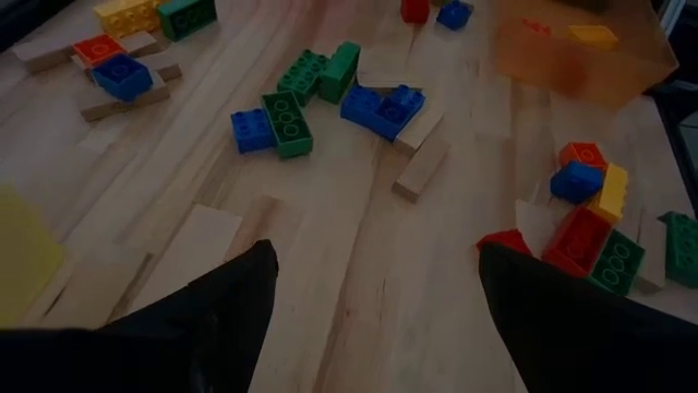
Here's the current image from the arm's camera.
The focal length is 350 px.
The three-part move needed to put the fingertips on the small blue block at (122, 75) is 21.0 cm to the left, 5.3 cm up and 22.6 cm forward.
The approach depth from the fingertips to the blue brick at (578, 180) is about 21.9 cm.
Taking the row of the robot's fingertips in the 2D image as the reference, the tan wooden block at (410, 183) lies above it.
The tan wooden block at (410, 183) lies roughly 21.3 cm from the fingertips.
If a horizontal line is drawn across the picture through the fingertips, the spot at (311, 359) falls below it.
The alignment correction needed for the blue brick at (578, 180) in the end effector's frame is 20.2 cm to the right and 4.0 cm down.
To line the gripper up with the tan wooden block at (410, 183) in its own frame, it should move 4.2 cm to the right and 3.9 cm down.
